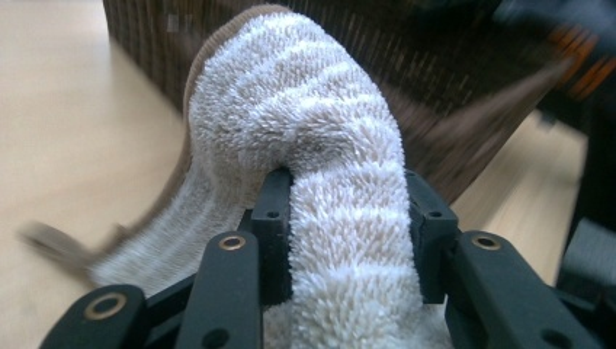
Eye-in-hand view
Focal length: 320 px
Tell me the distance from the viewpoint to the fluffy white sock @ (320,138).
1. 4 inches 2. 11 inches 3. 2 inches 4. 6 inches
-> 1. 4 inches
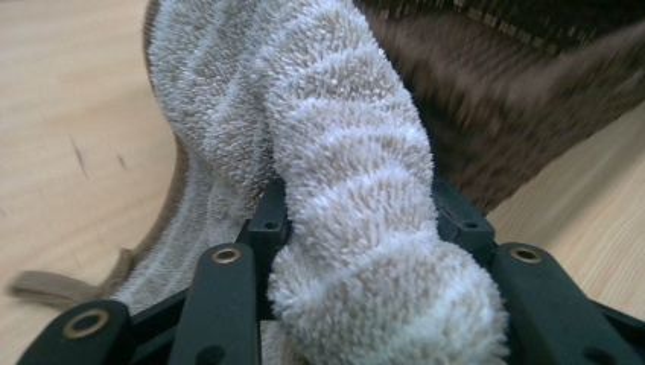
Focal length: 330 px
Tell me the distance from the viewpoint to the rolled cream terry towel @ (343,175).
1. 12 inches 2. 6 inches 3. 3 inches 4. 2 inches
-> 3. 3 inches
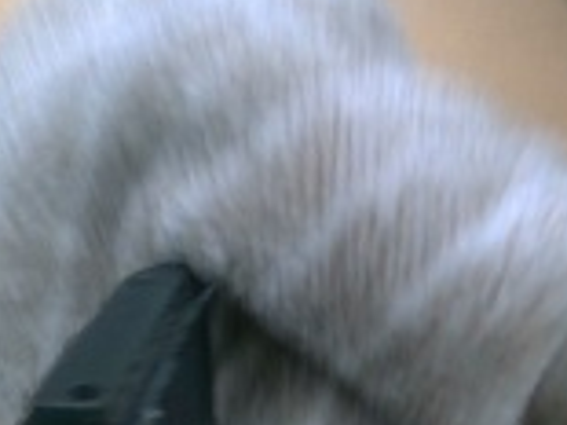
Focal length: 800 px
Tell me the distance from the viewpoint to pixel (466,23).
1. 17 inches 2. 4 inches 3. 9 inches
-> 3. 9 inches
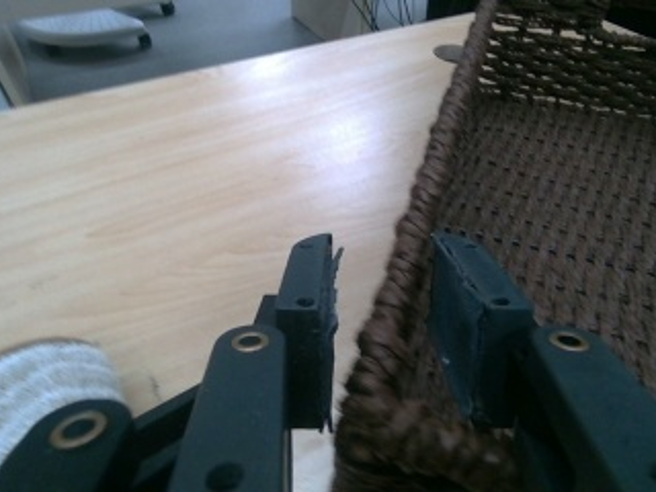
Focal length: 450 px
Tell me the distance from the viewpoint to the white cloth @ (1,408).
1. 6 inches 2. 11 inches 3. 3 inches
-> 1. 6 inches
